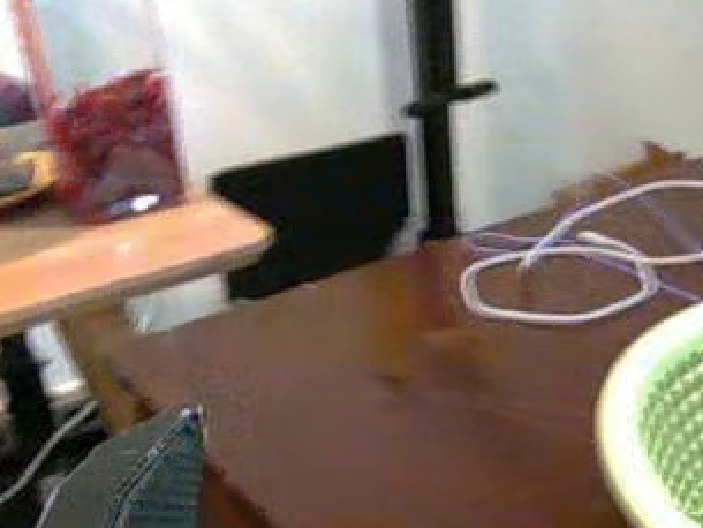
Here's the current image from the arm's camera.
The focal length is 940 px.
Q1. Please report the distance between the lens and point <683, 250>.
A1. 29.5 in

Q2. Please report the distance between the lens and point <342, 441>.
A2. 21.2 in

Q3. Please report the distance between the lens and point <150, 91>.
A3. 36.3 in

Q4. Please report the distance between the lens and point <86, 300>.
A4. 30.9 in

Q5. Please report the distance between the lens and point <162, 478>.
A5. 3.7 in

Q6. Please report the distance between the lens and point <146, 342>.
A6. 27.3 in

